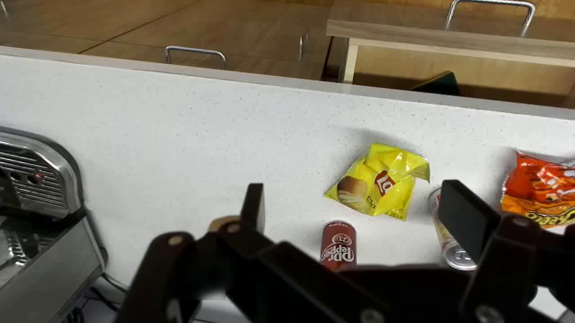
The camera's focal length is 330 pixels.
<question>Estimate the camera's range to the yellow chip bag @ [382, 184]. Answer in inches.</question>
<answer>17.0</answer>
<question>Hey, which is nearer the camera, the spot at [382, 171] or the spot at [170, 199]?</question>
<answer>spot at [382, 171]</answer>
<question>The spot at [43, 70] is it farther from camera than the spot at [562, 62]? Answer yes or no.</question>
<answer>yes</answer>
<question>When you look at this picture and think about how far things are from the camera, which would you say is nearer, the spot at [473, 235] or the spot at [113, 89]?</question>
<answer>spot at [473, 235]</answer>
<question>How far off is the spot at [562, 62] from the yellow chip bag @ [382, 184]? Answer in inches.</question>
<answer>10.5</answer>
